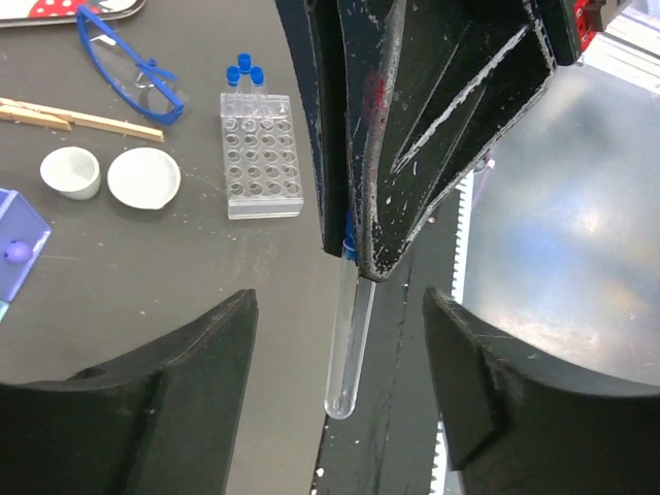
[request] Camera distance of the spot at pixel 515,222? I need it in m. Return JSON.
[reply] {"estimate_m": 0.521}
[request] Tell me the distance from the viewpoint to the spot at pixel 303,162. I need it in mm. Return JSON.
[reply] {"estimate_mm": 471}
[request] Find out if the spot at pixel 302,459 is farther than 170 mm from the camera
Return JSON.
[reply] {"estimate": true}
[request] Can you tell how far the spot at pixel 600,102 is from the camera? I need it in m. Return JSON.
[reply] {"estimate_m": 0.651}
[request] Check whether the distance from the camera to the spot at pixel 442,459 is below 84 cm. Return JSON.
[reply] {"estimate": true}
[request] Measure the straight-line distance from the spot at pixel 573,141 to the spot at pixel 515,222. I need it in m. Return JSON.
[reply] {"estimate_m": 0.197}
